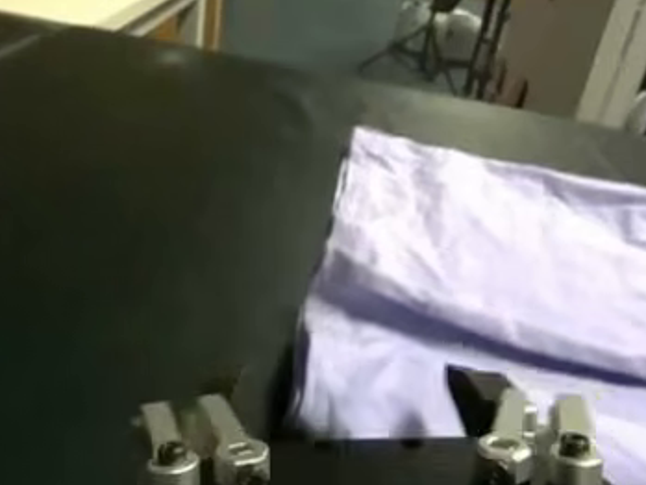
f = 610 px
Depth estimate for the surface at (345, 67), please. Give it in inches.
About 135.7 inches from the camera.
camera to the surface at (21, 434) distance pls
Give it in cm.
I'd say 21.6 centimeters.
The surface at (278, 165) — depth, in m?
The surface at (278, 165) sits about 0.422 meters away.
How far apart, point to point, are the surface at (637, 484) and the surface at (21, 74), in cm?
Somewhere around 49.5 centimeters.
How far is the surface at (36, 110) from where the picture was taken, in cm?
Somewhere near 43.7 centimeters.
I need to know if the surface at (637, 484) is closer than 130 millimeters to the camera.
no
